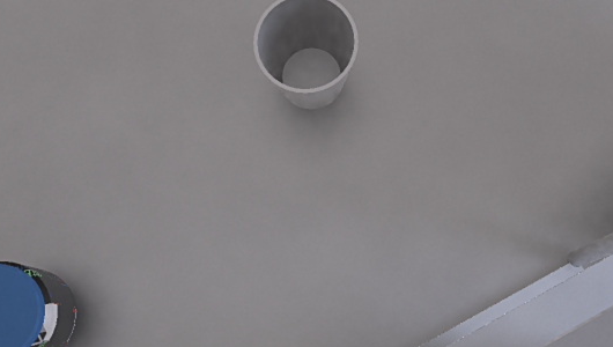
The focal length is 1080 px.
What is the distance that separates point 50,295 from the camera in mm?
833

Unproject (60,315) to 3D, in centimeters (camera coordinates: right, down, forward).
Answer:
(-19.5, 11.2, 85.4)

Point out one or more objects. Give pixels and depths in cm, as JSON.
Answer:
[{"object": "jar", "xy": [12, 314], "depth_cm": 80.9}, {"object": "cup", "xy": [307, 48], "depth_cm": 93.5}]

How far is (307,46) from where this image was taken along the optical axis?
933 millimetres

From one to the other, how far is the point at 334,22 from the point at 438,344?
27.4cm

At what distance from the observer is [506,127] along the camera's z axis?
3.023 feet

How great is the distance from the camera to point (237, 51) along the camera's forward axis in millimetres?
943

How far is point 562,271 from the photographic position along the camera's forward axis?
35.10 inches

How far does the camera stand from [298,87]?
0.931m

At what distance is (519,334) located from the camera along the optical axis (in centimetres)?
57.2

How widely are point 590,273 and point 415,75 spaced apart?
38.7cm

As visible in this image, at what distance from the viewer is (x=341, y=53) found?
90.2cm

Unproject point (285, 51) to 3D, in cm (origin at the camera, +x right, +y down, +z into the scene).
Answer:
(-1.8, -10.4, 91.7)
